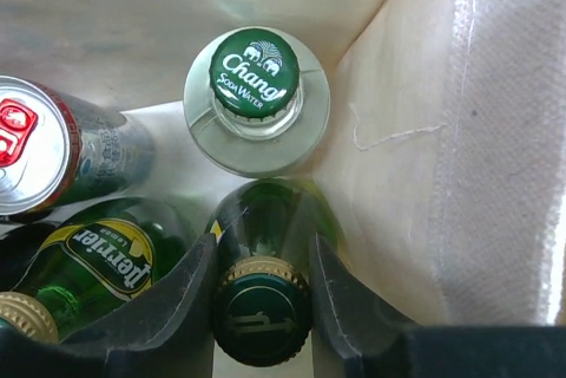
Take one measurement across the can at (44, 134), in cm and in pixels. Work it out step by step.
Real size ≈ 4.6 cm
Opposite edges: (25, 211), (55, 91)
Size in the image = √((55 − 25)² + (211 − 91)²) = 124 px
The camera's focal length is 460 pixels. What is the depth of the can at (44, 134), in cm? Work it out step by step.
Distance from the camera = focal length × real size / size in the image = 460 × 4.6 / 124 = 17.1 cm
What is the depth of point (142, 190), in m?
0.294
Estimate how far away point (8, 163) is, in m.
0.168
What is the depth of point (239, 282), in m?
0.118
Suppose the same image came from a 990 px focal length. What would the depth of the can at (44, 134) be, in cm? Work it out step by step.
Distance from the camera = focal length × real size / size in the image = 990 × 4.6 / 124 = 36.7 cm
